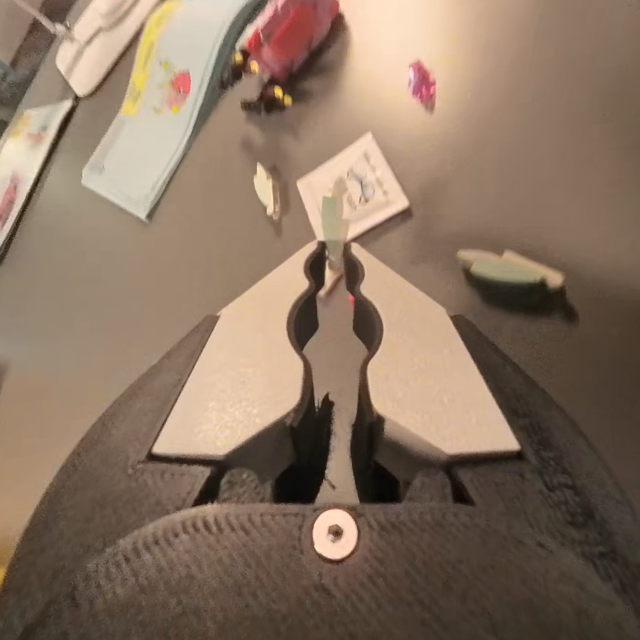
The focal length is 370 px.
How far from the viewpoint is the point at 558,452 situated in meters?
0.065

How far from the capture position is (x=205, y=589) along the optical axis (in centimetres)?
5.0

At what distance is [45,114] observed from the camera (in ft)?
1.376

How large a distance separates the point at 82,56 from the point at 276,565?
0.559 m

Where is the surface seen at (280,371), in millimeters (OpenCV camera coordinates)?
(-8, 10, 82)

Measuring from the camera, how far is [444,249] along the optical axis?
0.520 feet

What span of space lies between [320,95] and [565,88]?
134 mm

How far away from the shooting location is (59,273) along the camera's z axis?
1.057 feet

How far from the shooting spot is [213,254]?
0.763 ft

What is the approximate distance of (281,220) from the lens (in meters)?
0.211

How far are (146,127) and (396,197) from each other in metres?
0.248

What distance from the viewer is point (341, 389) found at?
0.561 feet

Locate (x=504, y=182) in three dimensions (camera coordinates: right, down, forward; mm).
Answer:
(81, -60, 150)

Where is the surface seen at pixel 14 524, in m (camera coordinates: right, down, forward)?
(-0.201, 0.132, 0.272)

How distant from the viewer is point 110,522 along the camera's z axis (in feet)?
0.197

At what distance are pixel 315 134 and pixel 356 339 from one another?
0.419 feet

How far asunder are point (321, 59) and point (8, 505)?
36.7 centimetres
